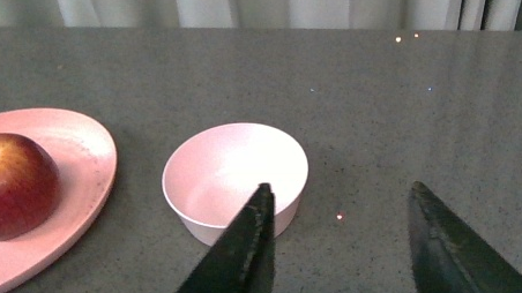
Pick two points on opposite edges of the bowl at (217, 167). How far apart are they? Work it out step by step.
Actual size ≈ 12.1 cm
Edge pixels: (163, 192), (307, 172)
Apparent size = √((307 − 163)² + (192 − 172)²) = 145 px
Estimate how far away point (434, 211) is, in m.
0.086
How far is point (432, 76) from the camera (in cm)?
60.2
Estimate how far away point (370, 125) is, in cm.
51.3
